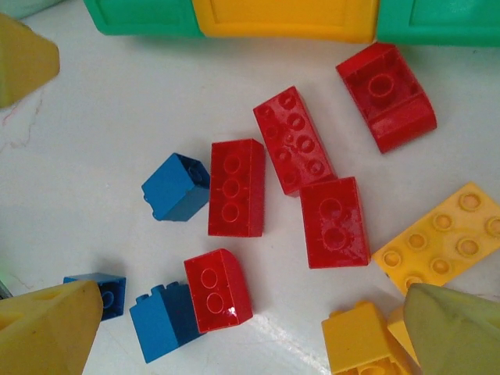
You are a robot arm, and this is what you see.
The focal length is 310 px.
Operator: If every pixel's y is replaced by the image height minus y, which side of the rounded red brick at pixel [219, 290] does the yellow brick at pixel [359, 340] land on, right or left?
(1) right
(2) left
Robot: (1)
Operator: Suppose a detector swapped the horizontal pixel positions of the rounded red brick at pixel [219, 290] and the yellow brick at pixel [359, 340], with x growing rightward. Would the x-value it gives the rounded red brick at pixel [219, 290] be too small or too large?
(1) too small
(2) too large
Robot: (2)
